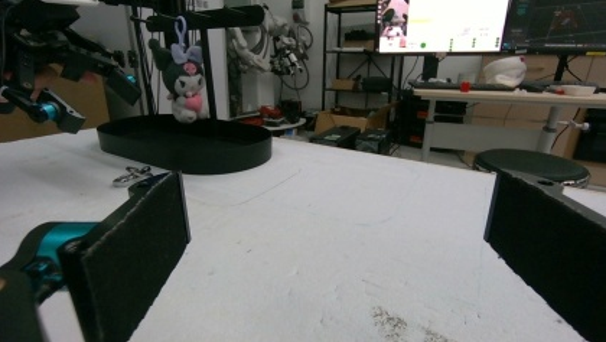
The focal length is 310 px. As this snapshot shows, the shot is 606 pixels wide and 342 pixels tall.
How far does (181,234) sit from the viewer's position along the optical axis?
88 millimetres

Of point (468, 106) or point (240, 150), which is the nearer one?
point (240, 150)

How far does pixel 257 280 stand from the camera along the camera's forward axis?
20.0cm

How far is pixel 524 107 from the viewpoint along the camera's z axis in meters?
1.995

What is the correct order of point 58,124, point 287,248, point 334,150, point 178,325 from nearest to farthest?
1. point 178,325
2. point 287,248
3. point 58,124
4. point 334,150

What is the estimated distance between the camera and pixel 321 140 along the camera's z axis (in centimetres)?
168.0

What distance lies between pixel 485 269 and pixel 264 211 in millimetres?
179

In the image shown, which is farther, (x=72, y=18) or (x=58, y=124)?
(x=72, y=18)

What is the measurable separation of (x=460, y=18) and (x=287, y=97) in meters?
2.284

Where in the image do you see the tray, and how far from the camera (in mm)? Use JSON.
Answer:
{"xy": [185, 150], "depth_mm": 366}

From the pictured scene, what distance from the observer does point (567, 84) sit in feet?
4.453

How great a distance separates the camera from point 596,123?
1905mm

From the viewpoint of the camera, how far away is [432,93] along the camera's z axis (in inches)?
51.50

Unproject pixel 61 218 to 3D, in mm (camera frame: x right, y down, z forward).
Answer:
(-210, 41, 270)

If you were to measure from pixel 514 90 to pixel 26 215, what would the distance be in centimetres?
164.7

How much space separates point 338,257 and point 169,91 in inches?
15.41

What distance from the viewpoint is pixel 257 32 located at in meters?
2.848

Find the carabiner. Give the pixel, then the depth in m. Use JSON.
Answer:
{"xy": [130, 173], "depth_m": 0.362}

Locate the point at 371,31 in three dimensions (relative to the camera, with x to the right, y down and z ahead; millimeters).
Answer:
(652, -1334, 2972)
